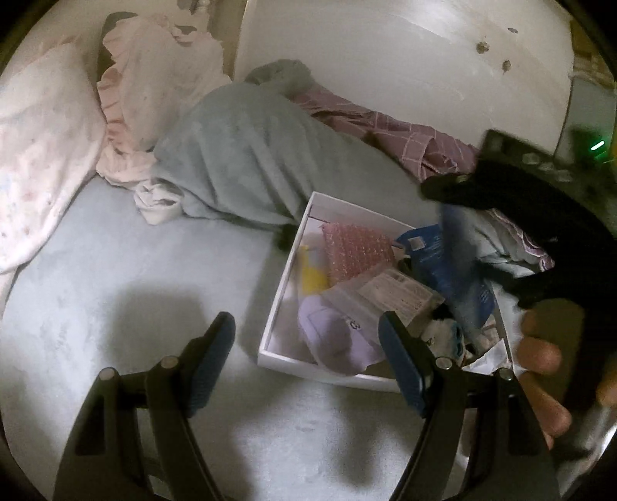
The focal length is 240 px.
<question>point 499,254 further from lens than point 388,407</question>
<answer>Yes</answer>
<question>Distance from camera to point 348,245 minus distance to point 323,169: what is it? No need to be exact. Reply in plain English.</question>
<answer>Estimated -6 centimeters.</answer>
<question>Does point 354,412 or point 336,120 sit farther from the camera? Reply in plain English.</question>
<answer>Probably point 336,120.</answer>
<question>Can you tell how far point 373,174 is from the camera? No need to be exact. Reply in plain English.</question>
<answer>Close to 28 centimeters.</answer>
